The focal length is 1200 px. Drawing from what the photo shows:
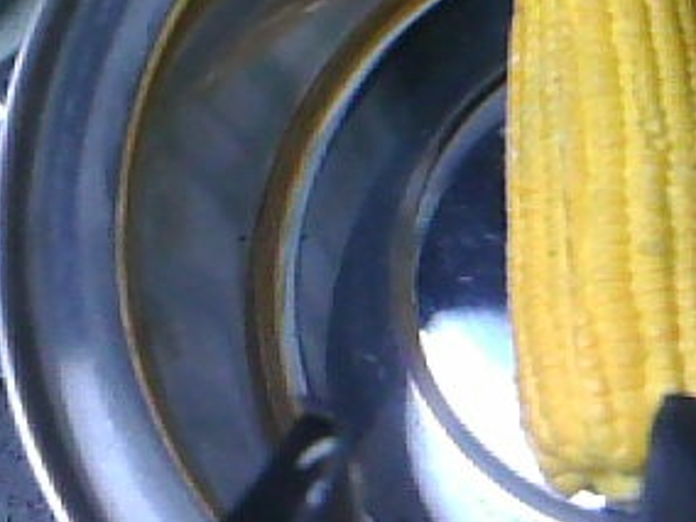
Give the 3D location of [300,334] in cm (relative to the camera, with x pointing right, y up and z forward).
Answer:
(-1.1, -1.8, 29.5)

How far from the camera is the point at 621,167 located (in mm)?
234

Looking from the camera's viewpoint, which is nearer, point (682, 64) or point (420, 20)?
point (682, 64)

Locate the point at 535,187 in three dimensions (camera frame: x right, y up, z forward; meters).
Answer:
(0.038, 0.015, 0.244)

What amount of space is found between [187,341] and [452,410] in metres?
0.072

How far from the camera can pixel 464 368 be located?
0.978ft

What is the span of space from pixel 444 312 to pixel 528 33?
0.257 feet

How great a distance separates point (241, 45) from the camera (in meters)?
0.276

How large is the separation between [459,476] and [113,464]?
0.096 m

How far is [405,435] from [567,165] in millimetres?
86

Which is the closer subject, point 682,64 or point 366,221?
point 682,64

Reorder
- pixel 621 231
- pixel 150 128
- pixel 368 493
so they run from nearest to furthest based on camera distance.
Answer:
pixel 621 231
pixel 150 128
pixel 368 493

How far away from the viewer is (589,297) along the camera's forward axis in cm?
22.8

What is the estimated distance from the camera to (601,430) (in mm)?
222

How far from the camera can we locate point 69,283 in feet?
0.768

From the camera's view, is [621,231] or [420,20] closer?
[621,231]

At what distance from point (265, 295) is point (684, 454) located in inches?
7.78

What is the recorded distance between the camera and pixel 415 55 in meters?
0.309

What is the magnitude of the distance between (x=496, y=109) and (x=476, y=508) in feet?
0.335

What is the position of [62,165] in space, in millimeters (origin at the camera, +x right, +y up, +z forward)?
(-55, 19, 240)

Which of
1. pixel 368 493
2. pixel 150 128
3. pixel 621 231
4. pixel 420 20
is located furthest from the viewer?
pixel 420 20

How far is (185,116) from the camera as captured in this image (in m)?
0.265

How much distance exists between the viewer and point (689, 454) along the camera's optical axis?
9.9 cm
